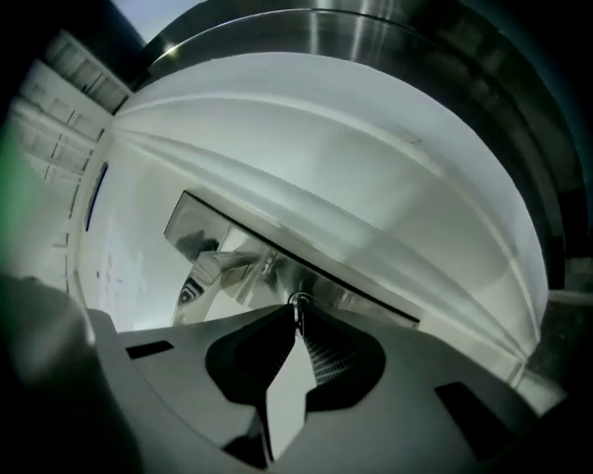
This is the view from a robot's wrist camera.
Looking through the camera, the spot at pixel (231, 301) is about 13.9 centimeters away.
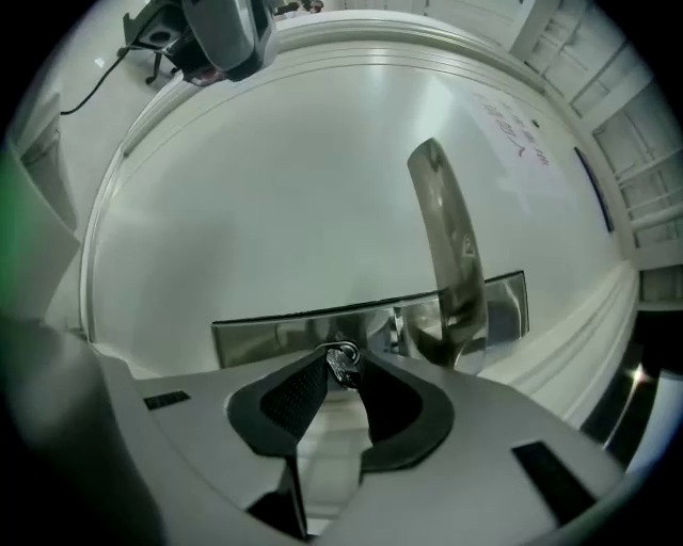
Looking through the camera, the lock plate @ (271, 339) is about 13.0 centimeters away.
